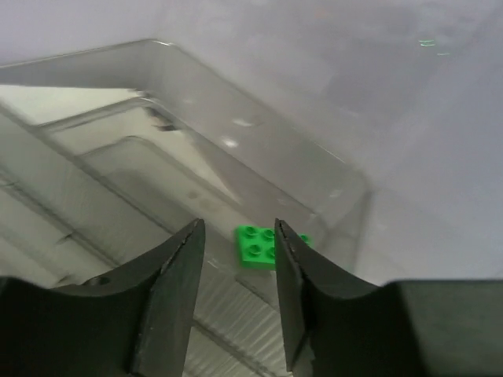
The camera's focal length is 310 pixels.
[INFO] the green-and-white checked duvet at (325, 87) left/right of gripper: Not in view
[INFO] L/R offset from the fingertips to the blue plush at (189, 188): Not in view
[INFO] bright green studded brick (x, y): (263, 246)
